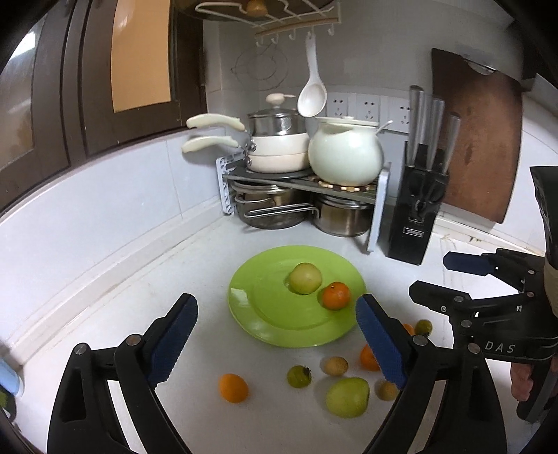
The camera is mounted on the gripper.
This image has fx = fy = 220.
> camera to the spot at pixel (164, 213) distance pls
About 447 millimeters from the camera.
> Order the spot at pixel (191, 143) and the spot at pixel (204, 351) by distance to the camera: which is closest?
Should be the spot at pixel (204, 351).
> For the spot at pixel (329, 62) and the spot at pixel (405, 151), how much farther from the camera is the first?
By about 107 millimeters.
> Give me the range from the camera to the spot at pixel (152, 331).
Depth: 73 millimeters.
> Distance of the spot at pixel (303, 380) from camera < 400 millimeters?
yes
